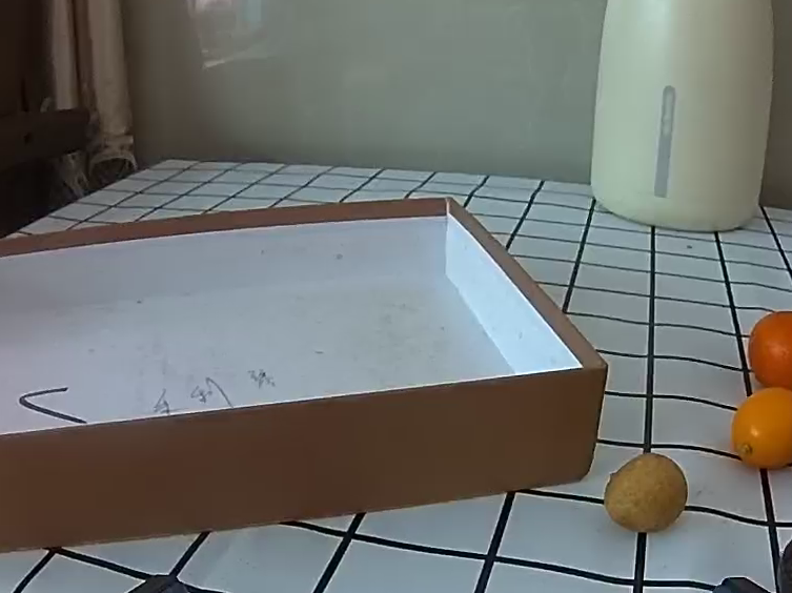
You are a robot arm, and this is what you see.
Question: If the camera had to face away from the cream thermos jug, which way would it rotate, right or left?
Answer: left

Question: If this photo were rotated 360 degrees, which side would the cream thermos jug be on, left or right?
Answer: right

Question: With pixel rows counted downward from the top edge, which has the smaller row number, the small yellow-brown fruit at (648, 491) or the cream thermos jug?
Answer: the cream thermos jug

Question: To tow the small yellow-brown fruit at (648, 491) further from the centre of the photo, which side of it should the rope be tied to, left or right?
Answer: right

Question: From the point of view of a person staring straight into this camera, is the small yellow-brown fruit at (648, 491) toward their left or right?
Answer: left

